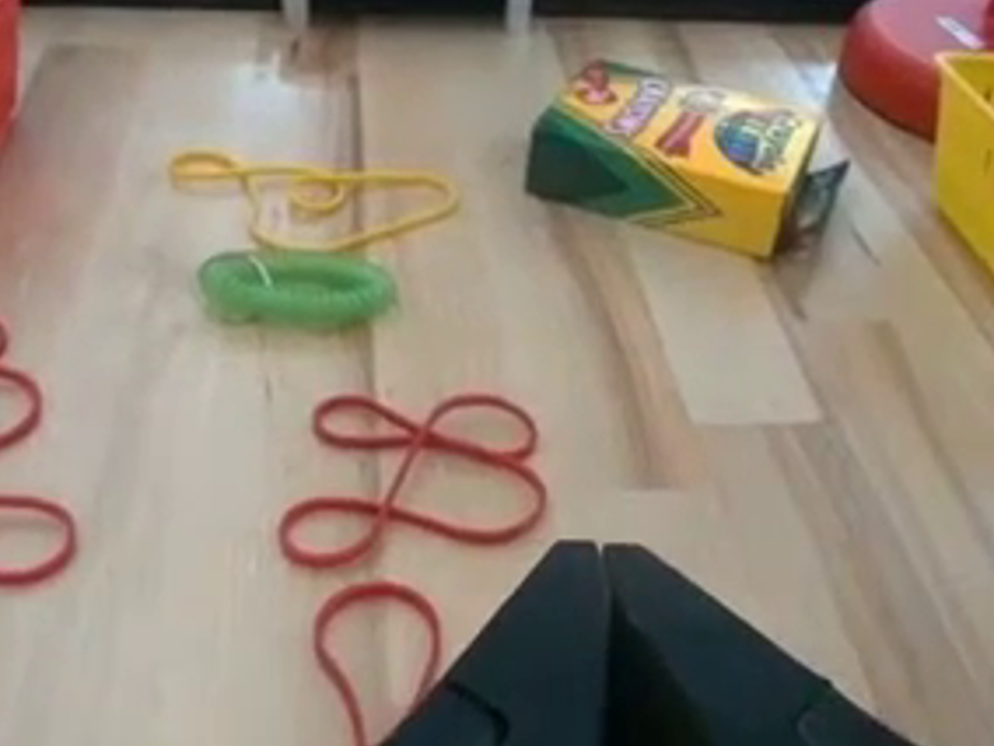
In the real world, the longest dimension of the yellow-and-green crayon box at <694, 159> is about 0.113 meters.
